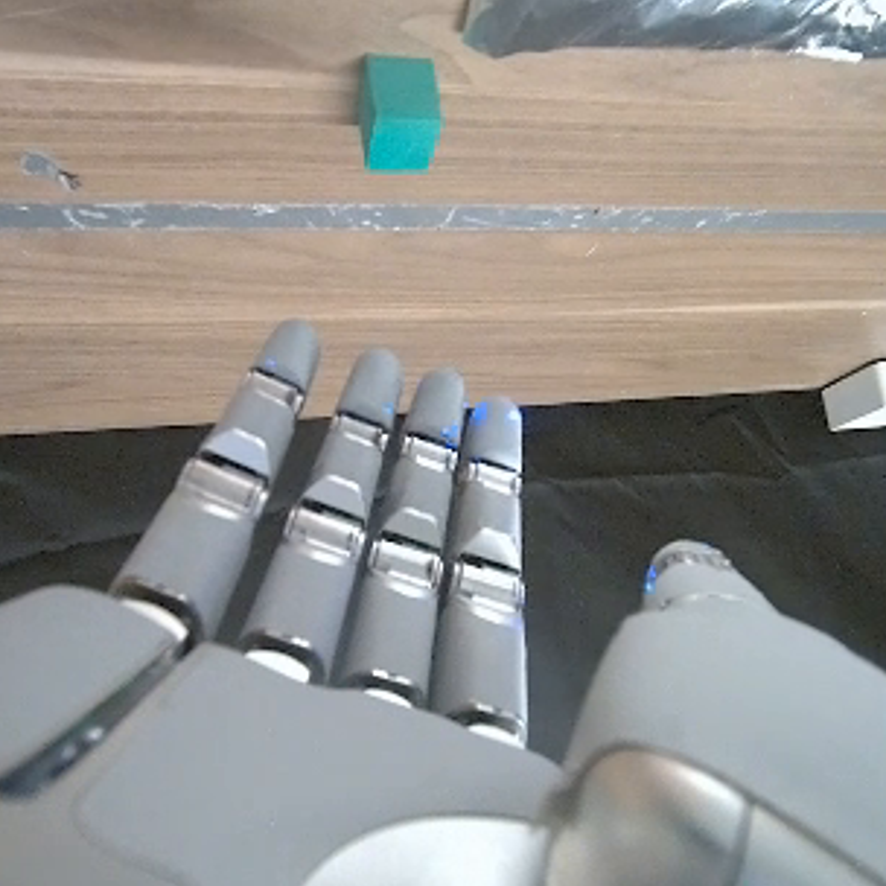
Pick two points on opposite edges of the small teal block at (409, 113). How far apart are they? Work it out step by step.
True size ≈ 2.9 cm
Edge pixels: (359, 113), (438, 113)
Size in pixels = 438 − 359 = 79 px
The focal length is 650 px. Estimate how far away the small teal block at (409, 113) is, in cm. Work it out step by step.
Depth = focal length × true size ÷ size in pixels = 650 × 2.9 ÷ 79 = 23.9 cm
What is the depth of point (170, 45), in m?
0.225
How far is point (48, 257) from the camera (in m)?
0.320
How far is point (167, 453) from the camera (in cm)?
53.1
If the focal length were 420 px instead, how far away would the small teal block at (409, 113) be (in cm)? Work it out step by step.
Depth = focal length × true size ÷ size in pixels = 420 × 2.9 ÷ 79 = 15.4 cm
